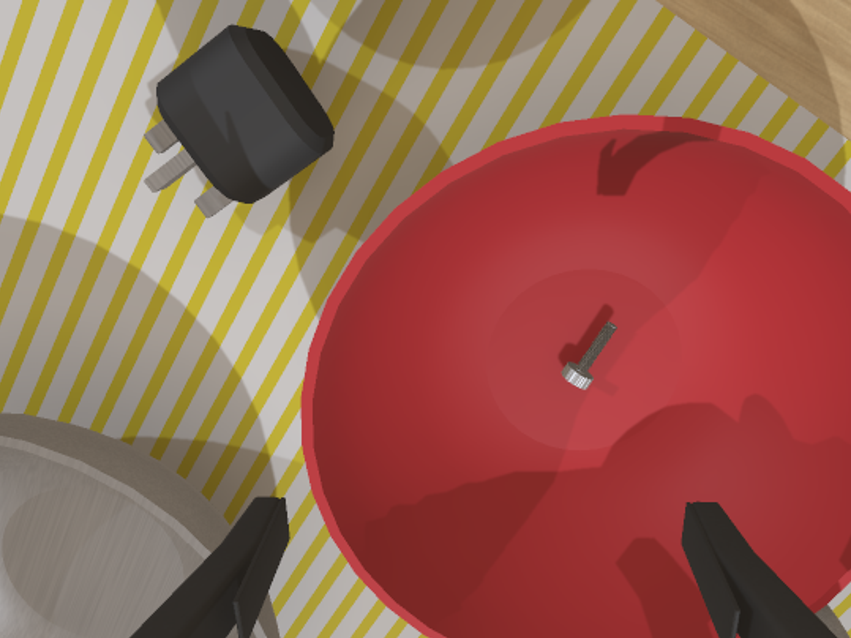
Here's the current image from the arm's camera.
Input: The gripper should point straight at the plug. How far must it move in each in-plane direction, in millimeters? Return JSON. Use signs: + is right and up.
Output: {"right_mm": -62, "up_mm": 75}
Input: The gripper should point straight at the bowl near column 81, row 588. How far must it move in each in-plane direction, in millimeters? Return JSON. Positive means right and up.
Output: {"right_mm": -151, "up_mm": -95}
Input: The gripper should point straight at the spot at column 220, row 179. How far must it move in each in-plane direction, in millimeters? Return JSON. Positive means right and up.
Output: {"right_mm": -68, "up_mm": 61}
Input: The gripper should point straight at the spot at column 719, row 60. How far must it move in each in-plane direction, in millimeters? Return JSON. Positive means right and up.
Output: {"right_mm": 64, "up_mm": 89}
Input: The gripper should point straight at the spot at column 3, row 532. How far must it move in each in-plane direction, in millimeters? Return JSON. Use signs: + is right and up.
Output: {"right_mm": -175, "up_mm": -71}
